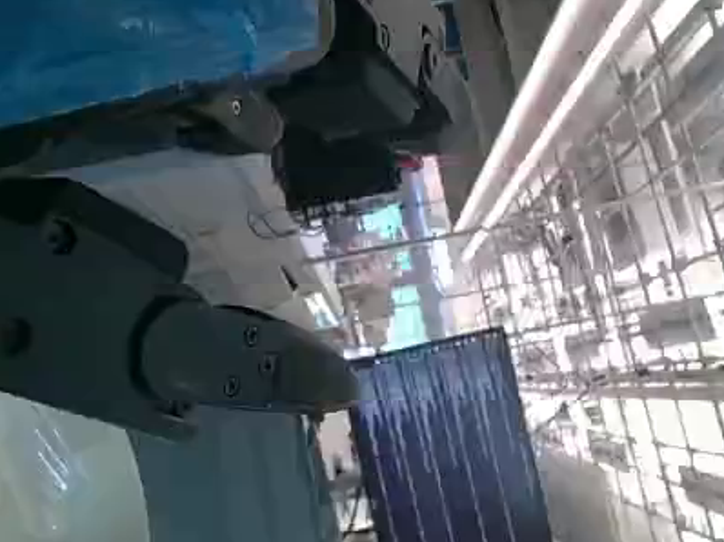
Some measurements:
[request] Quick check: how far is the surface at [93, 490] from the surface at [221, 195]? Roughly is fine.
[reply] Approx. 2.0 metres.
[request] I need to know which of the surface at [362, 179] and the surface at [93, 490] is farther from the camera.
[reply] The surface at [362, 179].
[request] distance from camera to the surface at [221, 195]? Roughly is fine.
[reply] Approx. 2.4 metres.
